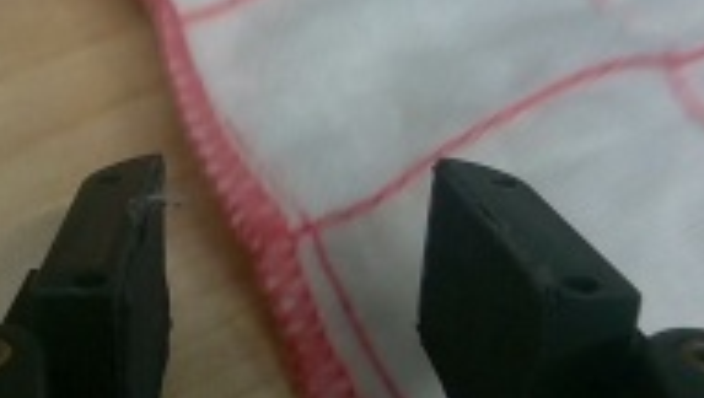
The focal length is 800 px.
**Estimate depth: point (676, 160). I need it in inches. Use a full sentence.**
Point (676, 160) lies at roughly 5.8 in from the camera.

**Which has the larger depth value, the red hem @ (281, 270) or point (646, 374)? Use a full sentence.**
Of the red hem @ (281, 270) and point (646, 374), the one with the larger depth is the red hem @ (281, 270).

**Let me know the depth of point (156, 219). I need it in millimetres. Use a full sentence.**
From where the picture was taken, point (156, 219) is about 89 mm away.

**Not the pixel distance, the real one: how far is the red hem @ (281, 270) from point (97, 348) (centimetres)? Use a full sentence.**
The real-world distance between the red hem @ (281, 270) and point (97, 348) is approximately 4.9 cm.

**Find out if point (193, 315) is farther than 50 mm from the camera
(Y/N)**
Y

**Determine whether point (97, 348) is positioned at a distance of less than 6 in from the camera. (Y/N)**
Y

